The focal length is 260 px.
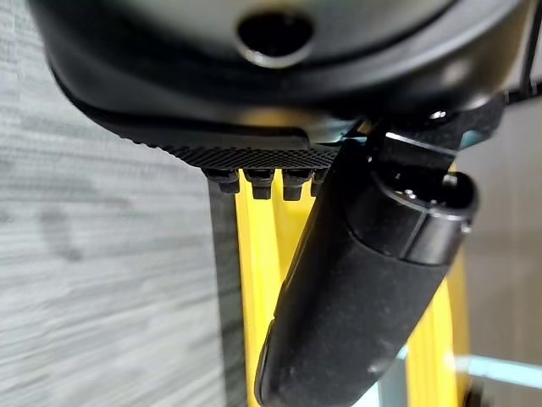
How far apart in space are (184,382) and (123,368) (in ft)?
0.613

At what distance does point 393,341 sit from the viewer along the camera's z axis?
0.084m

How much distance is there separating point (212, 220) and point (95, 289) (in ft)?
1.134

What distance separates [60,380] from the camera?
20.80 inches

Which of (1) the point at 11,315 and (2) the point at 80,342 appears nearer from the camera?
(1) the point at 11,315

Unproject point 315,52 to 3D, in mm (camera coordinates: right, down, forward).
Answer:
(6, -29, 46)

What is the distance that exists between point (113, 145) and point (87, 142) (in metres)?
0.051

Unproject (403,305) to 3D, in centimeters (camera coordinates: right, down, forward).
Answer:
(3.6, 2.8, 7.7)

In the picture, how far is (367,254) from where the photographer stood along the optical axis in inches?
2.83

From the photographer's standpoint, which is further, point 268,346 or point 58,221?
point 58,221

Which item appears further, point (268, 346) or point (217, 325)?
point (217, 325)

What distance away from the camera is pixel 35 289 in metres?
0.503

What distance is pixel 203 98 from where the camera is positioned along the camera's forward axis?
56mm

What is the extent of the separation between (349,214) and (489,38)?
0.045 meters

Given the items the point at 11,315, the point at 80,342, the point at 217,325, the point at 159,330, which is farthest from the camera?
the point at 217,325

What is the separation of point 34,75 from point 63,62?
717mm

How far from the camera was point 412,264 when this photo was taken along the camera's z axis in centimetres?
7.1

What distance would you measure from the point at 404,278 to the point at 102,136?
732 millimetres

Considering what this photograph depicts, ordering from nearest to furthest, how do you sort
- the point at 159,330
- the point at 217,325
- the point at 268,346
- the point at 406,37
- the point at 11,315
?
the point at 406,37 < the point at 268,346 < the point at 11,315 < the point at 159,330 < the point at 217,325

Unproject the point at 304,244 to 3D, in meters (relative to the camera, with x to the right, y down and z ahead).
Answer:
(0.007, 0.010, 0.086)

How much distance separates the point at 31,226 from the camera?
0.507 meters

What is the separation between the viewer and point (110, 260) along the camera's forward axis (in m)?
0.601

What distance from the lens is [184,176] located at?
757 millimetres
